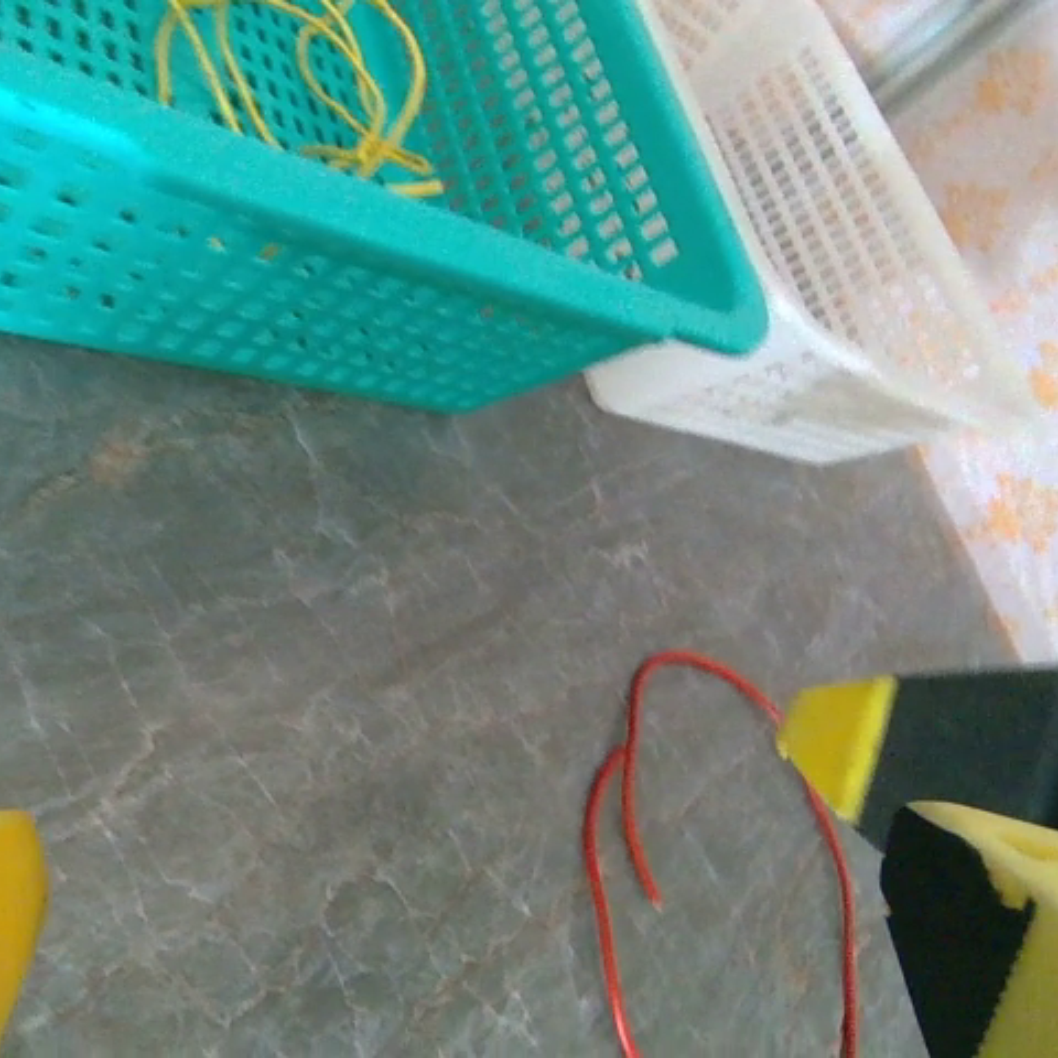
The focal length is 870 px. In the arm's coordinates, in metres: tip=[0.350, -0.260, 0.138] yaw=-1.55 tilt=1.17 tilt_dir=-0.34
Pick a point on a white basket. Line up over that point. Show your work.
White basket: at (878, 358)
Going straight down, the gripper lands at: (78, 968)
Error right in the image ≈ 0.200 m
Error up in the image ≈ 0.202 m
Image right, in the arm's axes = (cos(yaw), sin(yaw)) = (cos(-1.55), sin(-1.55)) = (0.021, -1.000)
Image up, in the arm's axes = (-sin(yaw), cos(yaw)) = (1.000, 0.021)
Move = error right × image right + error up × image up = 0.200 × (0.021, -1.000) + 0.202 × (1.000, 0.021) = (0.206, -0.196) m
Goal = tip + move = (0.350, -0.260) + (0.206, -0.196) = (0.556, -0.456) m
Length of the move = √(0.206² + (-0.196)²) = 0.284 m
Lined up before the move (within 0.02 m)? 0.284 ≥ 0.02, so no
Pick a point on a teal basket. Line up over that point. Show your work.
Teal basket: at (14, 186)
Going straight down, the gripper lands at: (78, 968)
Error right in the image ≈ -0.065 m
Error up in the image ≈ 0.116 m
Image right, in the arm's axes = (cos(yaw), sin(yaw)) = (cos(-1.55), sin(-1.55)) = (0.021, -1.000)
Image up, in the arm's axes = (-sin(yaw), cos(yaw)) = (1.000, 0.021)
Move = error right × image right + error up × image up = -0.065 × (0.021, -1.000) + 0.116 × (1.000, 0.021) = (0.115, 0.067) m
Goal = tip + move = (0.350, -0.260) + (0.115, 0.067) = (0.465, -0.193) m
Length of the move = √(0.115² + 0.067²) = 0.133 m
Lined up before the move (within 0.02 m)? 0.133 ≥ 0.02, so no
